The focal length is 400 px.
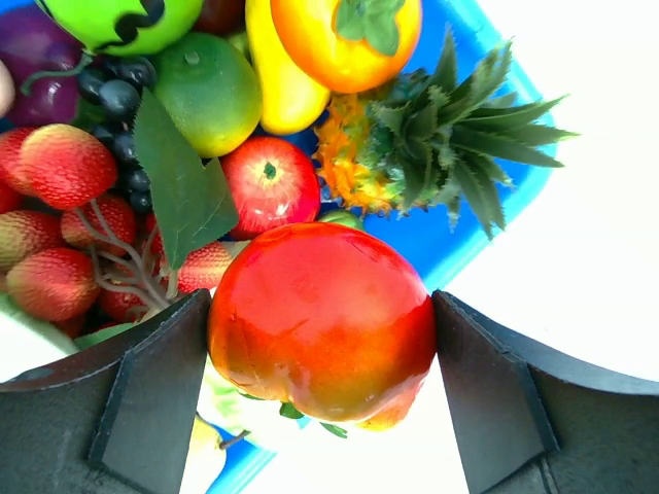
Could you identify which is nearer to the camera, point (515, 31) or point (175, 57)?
point (175, 57)

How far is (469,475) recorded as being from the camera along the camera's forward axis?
0.099 meters

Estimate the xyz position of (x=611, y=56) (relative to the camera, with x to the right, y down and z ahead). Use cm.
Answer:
(26.3, -18.3, 37.3)

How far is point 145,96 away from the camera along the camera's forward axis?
0.639 feet

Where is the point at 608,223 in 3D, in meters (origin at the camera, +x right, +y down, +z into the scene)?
(0.281, -0.027, 0.403)

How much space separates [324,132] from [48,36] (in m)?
0.165

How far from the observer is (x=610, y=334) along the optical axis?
0.427m

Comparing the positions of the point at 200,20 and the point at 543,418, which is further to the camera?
the point at 200,20

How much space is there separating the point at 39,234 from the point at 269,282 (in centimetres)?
17.0

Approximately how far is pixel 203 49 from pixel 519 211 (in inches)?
8.40

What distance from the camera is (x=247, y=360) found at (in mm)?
110

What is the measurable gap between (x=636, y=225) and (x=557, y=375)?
0.444 metres

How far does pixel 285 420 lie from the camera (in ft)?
0.772

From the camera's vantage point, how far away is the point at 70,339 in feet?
0.642

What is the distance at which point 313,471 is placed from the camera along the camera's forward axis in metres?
0.393

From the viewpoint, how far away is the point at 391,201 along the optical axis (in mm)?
262

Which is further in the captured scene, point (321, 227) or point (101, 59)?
point (101, 59)

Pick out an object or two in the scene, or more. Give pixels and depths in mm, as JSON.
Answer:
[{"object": "glossy red-orange fruit", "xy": [321, 321], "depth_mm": 107}, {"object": "pineapple", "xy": [431, 134], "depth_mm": 198}, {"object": "apple", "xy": [269, 184], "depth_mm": 263}, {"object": "blue bin", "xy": [449, 245], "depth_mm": 252}]
